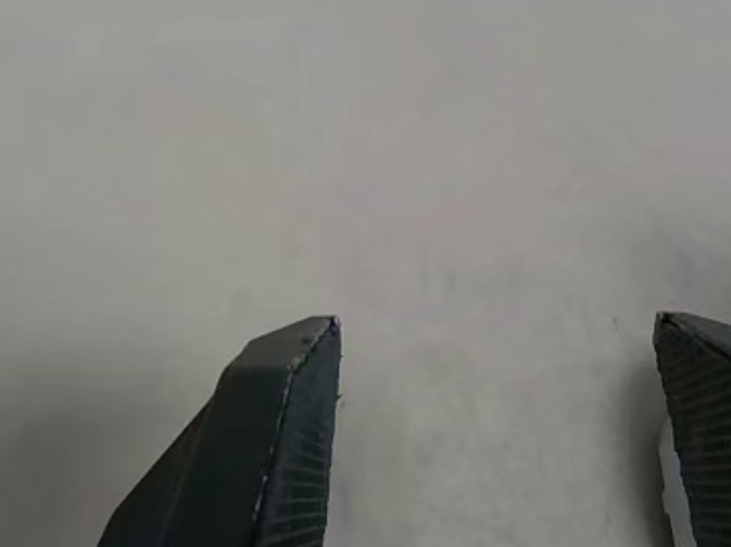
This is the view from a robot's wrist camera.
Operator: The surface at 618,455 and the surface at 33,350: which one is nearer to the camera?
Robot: Should be the surface at 33,350.
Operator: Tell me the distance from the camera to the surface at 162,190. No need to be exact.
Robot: The camera is 0.17 meters from the surface at 162,190.
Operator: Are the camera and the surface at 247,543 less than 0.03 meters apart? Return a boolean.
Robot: false
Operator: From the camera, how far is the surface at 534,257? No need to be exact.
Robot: Looks like 0.21 meters.
